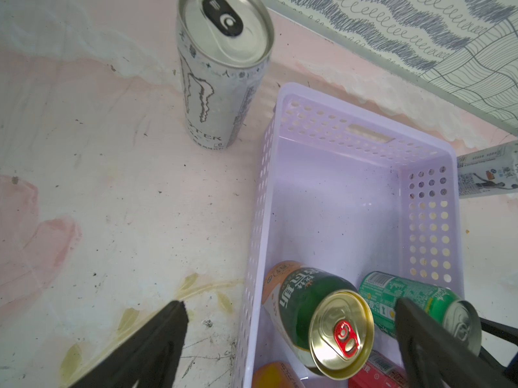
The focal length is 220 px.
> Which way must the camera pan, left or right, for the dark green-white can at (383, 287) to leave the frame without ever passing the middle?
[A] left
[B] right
A
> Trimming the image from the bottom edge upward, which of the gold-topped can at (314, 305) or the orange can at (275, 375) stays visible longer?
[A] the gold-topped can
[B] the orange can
A
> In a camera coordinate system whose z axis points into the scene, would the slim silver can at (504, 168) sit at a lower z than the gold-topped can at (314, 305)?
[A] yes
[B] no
B
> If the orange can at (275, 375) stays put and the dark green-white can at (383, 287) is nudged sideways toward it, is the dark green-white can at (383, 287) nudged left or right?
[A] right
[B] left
B
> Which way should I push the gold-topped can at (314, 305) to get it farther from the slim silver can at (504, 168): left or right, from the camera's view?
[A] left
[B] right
A
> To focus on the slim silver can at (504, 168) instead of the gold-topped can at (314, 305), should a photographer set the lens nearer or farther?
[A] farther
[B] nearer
A
